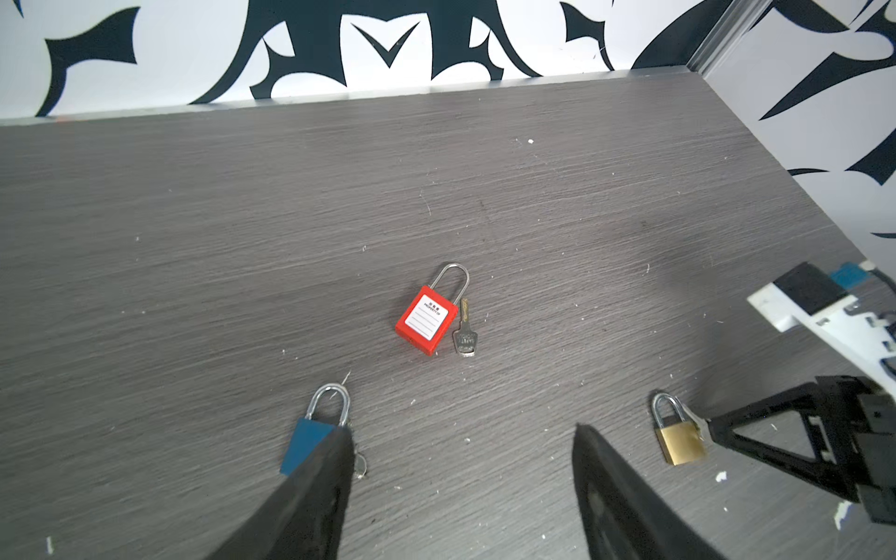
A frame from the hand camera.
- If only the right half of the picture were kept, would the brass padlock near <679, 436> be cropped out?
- No
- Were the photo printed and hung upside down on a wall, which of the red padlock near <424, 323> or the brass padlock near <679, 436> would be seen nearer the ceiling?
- The brass padlock
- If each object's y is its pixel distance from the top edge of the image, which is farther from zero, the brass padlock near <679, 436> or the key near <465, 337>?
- The brass padlock
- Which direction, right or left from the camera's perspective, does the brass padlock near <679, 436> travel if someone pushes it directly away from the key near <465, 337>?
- Right
